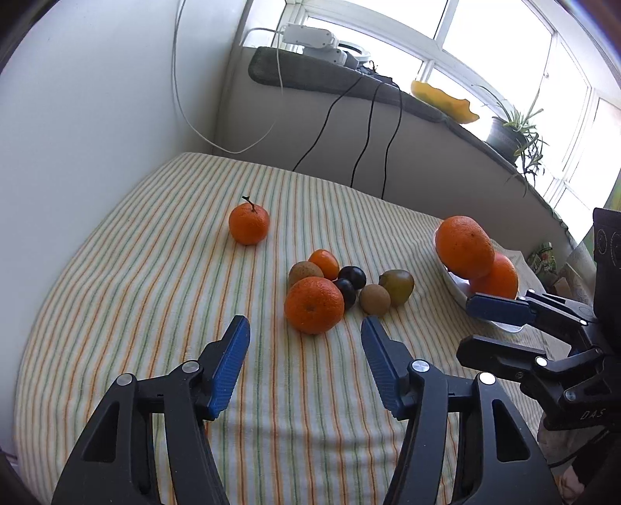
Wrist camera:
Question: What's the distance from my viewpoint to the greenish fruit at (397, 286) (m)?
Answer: 0.19 meters

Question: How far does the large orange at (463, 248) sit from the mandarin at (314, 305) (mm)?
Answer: 159 millimeters

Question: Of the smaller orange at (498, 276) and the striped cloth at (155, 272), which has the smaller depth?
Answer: The striped cloth

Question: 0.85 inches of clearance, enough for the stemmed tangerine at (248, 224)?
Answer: No

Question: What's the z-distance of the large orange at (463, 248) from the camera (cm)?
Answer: 19 centimeters

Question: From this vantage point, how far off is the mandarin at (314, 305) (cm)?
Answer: 15 centimeters

